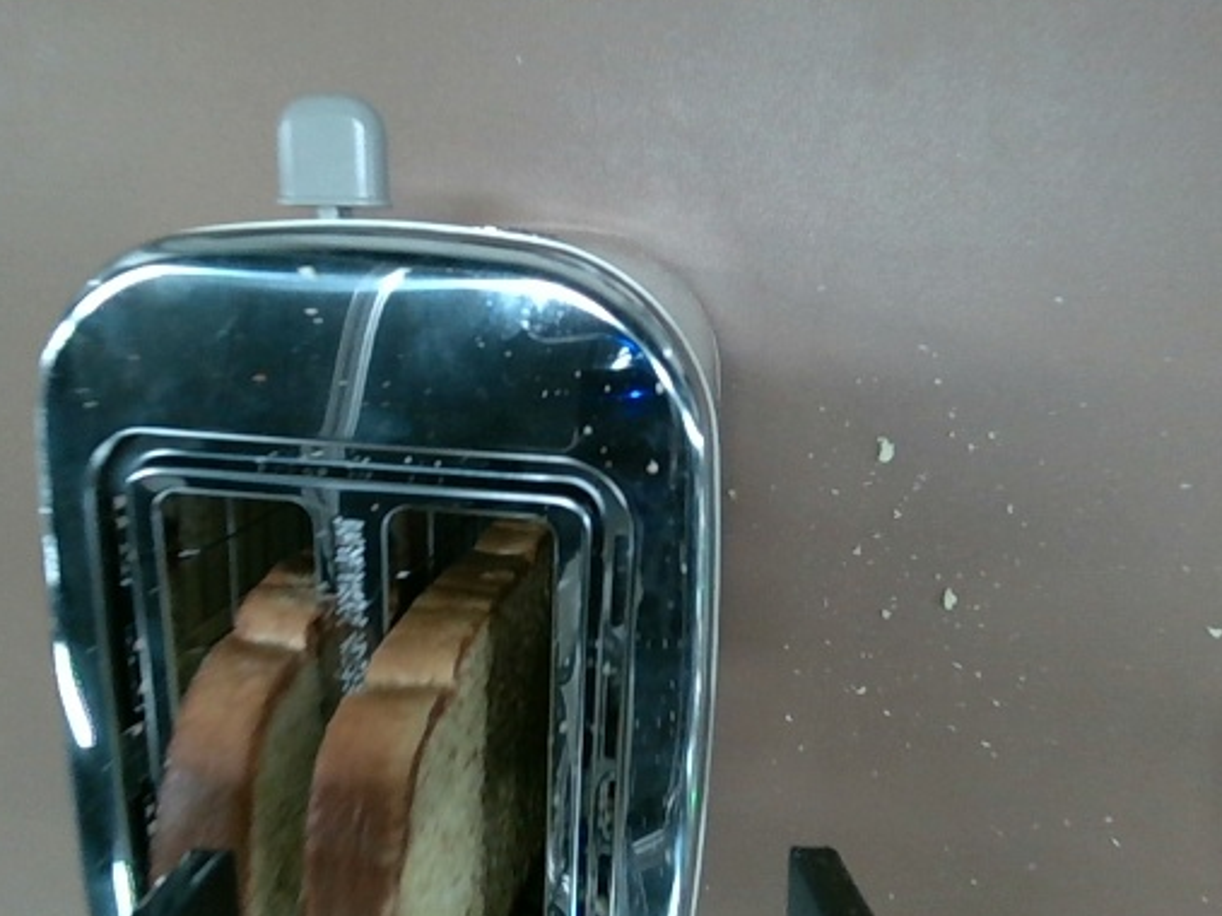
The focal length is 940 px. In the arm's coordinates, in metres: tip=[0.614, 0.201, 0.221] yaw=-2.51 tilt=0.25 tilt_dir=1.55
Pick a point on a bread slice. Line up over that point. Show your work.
Bread slice: pixel (425, 830)
Going straight down, the gripper lands at: (555, 747)
Error right in the image ≈ -0.020 m
Error up in the image ≈ -0.004 m
Image right, in the arm's axes = (cos(yaw), sin(yaw)) = (cos(-2.51), sin(-2.51)) = (-0.807, -0.590)
Image up, in the arm's axes = (-sin(yaw), cos(yaw)) = (0.590, -0.807)
Move = error right × image right + error up × image up = -0.020 × (-0.807, -0.590) + (-0.004) × (0.590, -0.807) = (0.014, 0.015) m
New position = tip + move = (0.614, 0.201) + (0.014, 0.015) = (0.628, 0.216) m
Distance to move = √(0.014² + 0.015²) = 0.021 m
Lined up before the move (within 0.02 m)? 0.021 ≥ 0.02, so no
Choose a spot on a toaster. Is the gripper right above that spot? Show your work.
Toaster: pixel (343, 389)
Going straight down, the gripper lands at: (555, 747)
Error right in the image ≈ -0.039 m
Error up in the image ≈ 0.078 m
Image right, in the arm's axes = (cos(yaw), sin(yaw)) = (cos(-2.51), sin(-2.51)) = (-0.807, -0.590)
Image up, in the arm's axes = (-sin(yaw), cos(yaw)) = (0.590, -0.807)
Move = error right × image right + error up × image up = -0.039 × (-0.807, -0.590) + 0.078 × (0.590, -0.807) = (0.077, -0.040) m
New position = tip + move = (0.614, 0.201) + (0.077, -0.040) = (0.691, 0.161) m
Distance to move = √(0.077² + (-0.040)²) = 0.087 m
Lined up (within 0.02 m)? 0.087 ≥ 0.02, so no
